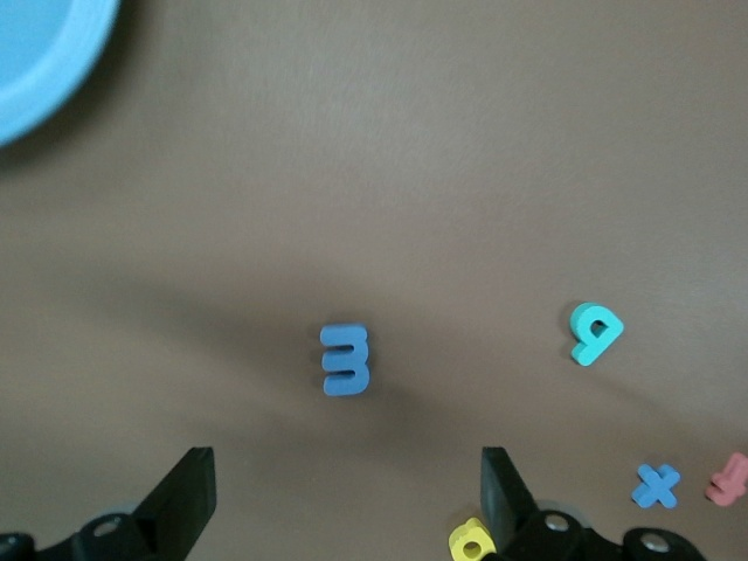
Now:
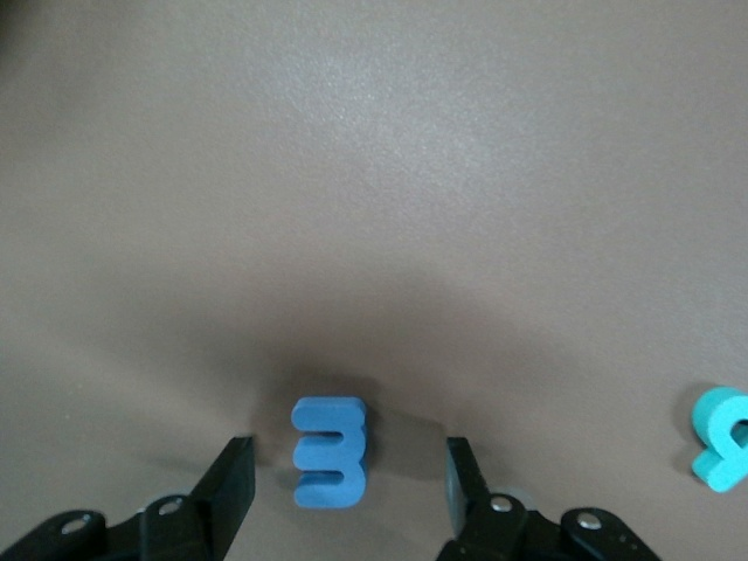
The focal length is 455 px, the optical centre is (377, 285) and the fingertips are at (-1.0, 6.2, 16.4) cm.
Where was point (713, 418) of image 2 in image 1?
[580, 322]
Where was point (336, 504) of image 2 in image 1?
[351, 391]
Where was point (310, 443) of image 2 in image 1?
[332, 354]
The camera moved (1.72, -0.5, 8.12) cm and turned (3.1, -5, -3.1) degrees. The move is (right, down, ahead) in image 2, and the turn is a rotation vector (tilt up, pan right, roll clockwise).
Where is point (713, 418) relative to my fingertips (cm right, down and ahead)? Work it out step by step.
Match in image 1: (580, 322)
Lens distortion: small
With the camera's turn undone = (580, 322) rotated by (-3.1, 5, 3.1) degrees = (628, 362)
Parallax in x = 628 − 713 = -85 px
Pixels from centre = 628 − 377 = 251 px
Depth = (focal length × move right − pixels from centre × move ahead) ÷ parallax = (455 × 1.72 − 251 × 8.12) ÷ (-85) = (782.6 − 2038.12) ÷ (-85) = -1255.52 ÷ (-85) = 14.8 cm
Right of the camera ≈ 11.1 cm
Down from the camera ≈ 4.4 cm
Offset = (right, down, depth) − fingertips = (11.1, 4.4, 14.8) − (-1.0, 6.2, 16.4) = (12.1, -1.8, -1.6) cm
Would closing now pinch that exact spot? no
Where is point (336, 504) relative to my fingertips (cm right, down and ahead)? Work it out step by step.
Match in image 1: (351, 391)
Lens distortion: small
With the camera's turn undone = (351, 391) rotated by (-3.1, 5, 3.1) degrees = (384, 417)
Parallax in y = 417 − 504 = -87 px
Pixels from centre = 417 − 285 = 132 px
Depth = (focal length × move down − pixels from centre × move ahead) ÷ parallax = (455 × (-0.5) − 132 × 8.12) ÷ (-87) = (-227.5 − 1071.84) ÷ (-87) = -1299.34 ÷ (-87) = 14.9 cm
Right of the camera = (x − centre x) × depth ÷ focal length = (336 − 377) × 14.9 ÷ 455 = -1.3 cm
Down from the camera = (y − centre y) × depth ÷ focal length = (504 − 285) × 14.9 ÷ 455 = 7.2 cm
Offset = (right, down, depth) − fingertips = (-1.3, 7.2, 14.9) − (-1.0, 6.2, 16.4) = (-0.3, 1.0, -1.5) cm
Would closing now pinch that exact spot? yes
